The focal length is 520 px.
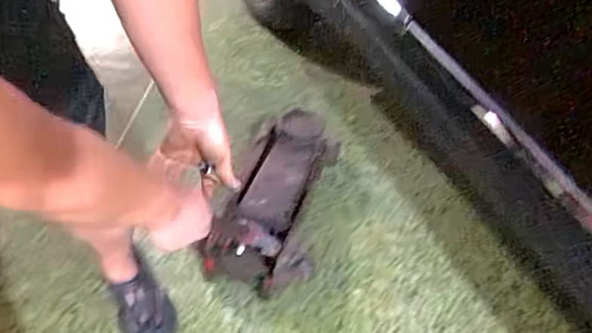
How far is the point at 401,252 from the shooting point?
1.29 metres

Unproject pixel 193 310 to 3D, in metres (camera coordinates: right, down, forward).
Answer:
(-0.228, 0.320, 1.161)

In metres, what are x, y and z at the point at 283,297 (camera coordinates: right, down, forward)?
(-0.028, 0.299, 1.193)

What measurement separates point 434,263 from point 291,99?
0.77 metres

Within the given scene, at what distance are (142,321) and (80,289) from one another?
0.564 feet

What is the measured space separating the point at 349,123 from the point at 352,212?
33.7cm

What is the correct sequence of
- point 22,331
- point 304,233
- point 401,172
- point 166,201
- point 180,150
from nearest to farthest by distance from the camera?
point 166,201 → point 180,150 → point 22,331 → point 304,233 → point 401,172

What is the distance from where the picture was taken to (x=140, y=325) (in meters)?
1.12

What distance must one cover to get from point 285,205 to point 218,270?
0.23 metres

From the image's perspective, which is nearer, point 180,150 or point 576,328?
point 180,150

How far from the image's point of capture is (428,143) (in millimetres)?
1479

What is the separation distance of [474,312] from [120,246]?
77.1 centimetres

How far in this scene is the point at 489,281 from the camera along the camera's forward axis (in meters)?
1.19

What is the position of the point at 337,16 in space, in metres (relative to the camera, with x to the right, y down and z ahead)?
(0.120, -0.430, 1.491)

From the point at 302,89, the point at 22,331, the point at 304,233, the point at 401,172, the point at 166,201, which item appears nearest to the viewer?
the point at 166,201

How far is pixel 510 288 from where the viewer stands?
3.893 feet

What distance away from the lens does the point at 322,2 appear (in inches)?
59.85

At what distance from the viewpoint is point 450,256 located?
1.26 m

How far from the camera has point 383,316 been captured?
3.836 ft

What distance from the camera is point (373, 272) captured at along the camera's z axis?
1253mm

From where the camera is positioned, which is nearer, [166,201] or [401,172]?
[166,201]

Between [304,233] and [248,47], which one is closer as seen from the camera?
[304,233]

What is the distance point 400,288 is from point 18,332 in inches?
32.73
